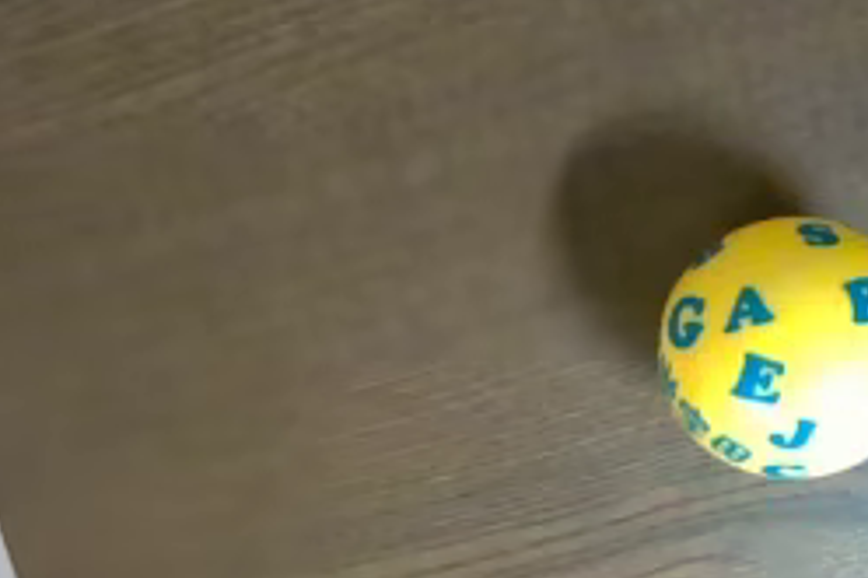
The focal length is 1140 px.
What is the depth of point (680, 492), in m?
0.333
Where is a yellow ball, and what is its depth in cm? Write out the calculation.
Location: (792, 359)
Edges: (794, 218), (794, 478)
Size in pixels = 478 - 218 = 260 px
True size ≈ 6.3 cm
Distance from the camera = focal length × true size / size in pixels = 1140 × 6.3 / 260 = 27.6 cm
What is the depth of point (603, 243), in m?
0.323
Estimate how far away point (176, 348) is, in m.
0.337
